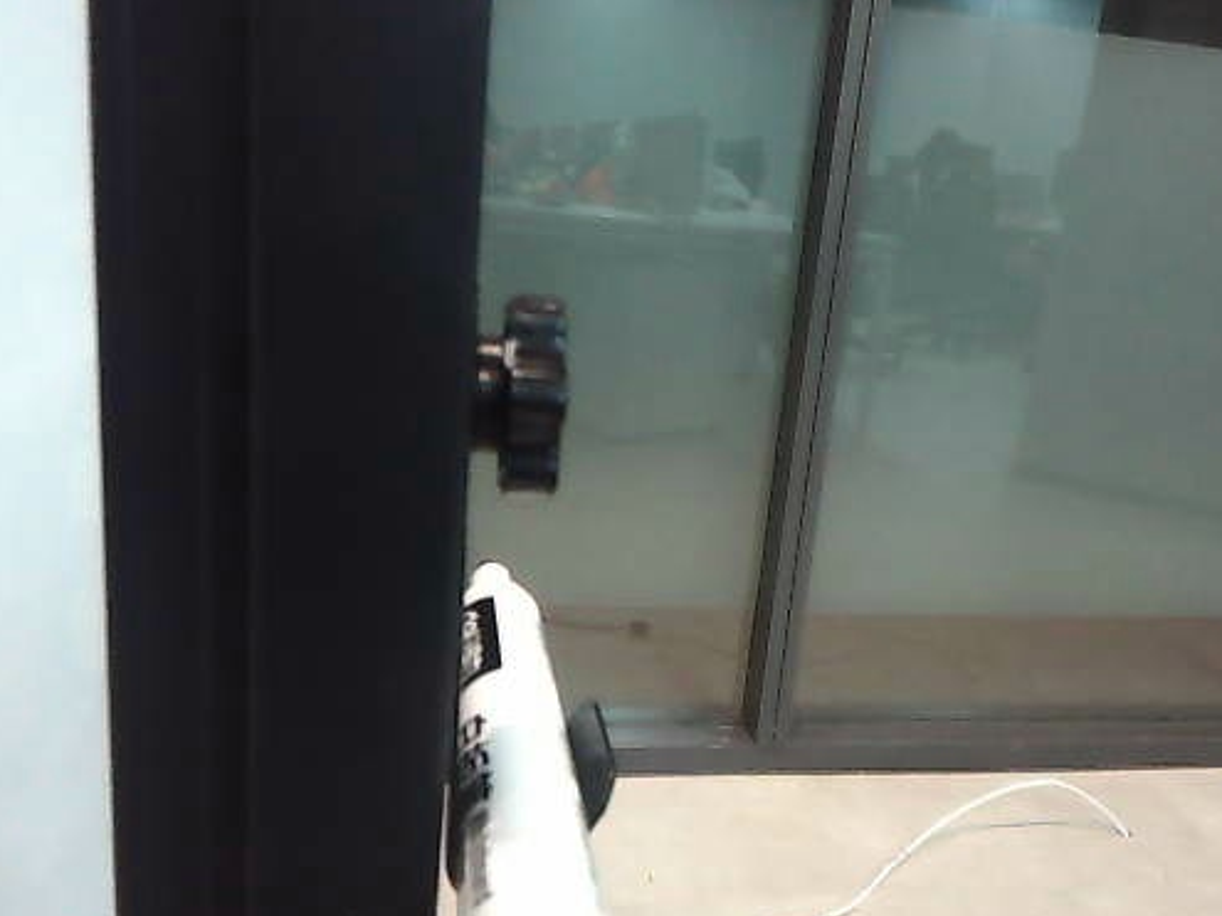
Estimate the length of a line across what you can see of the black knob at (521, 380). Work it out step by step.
Actual size ≈ 2.1 cm
Opposite edges: (517, 489), (525, 294)
Size in pixels = sqrt((525 - 517)^2 + (489 - 294)^2) = 195 px
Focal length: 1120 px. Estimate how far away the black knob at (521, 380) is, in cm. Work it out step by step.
Distance from the camera = focal length * actual size / size in pixels = 1120 * 2.1 / 195 = 12.1 cm
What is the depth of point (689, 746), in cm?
176.5
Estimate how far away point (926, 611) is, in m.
1.786
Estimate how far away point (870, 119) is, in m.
1.479
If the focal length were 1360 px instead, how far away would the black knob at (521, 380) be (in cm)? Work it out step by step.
Distance from the camera = focal length * actual size / size in pixels = 1360 * 2.1 / 195 = 14.6 cm
